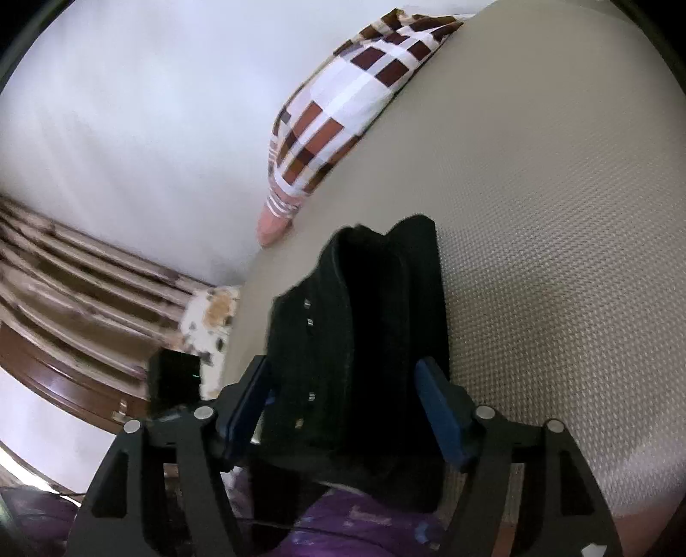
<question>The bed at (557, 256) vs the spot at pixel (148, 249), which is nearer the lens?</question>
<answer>bed at (557, 256)</answer>
